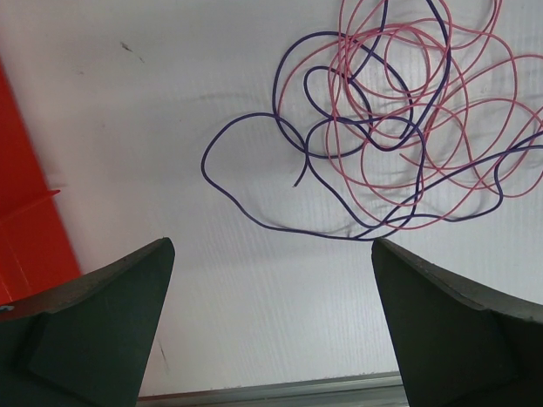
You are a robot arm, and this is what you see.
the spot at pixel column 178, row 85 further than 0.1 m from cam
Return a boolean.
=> true
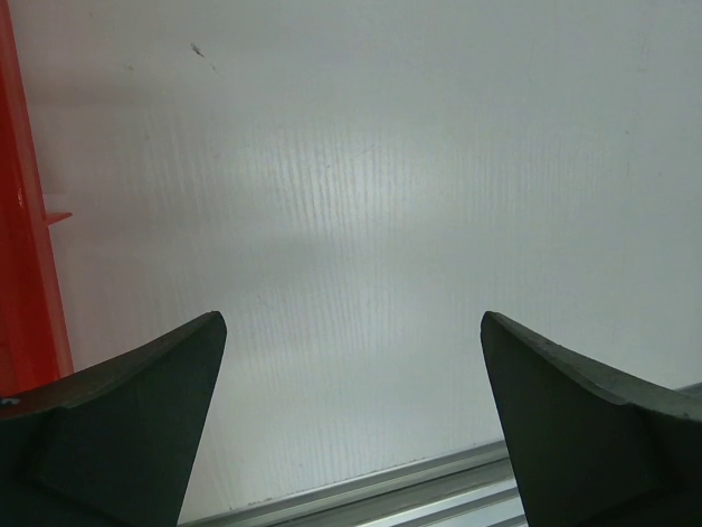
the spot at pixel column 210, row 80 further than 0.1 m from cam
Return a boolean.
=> true
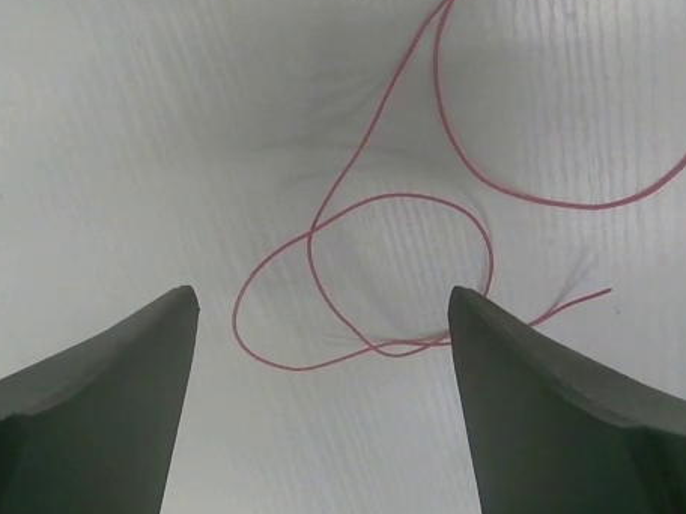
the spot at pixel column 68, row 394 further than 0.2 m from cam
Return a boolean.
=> false
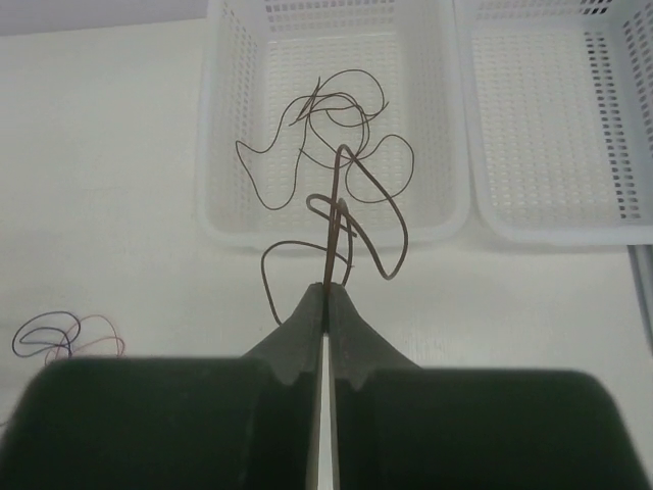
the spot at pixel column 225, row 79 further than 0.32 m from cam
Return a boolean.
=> true
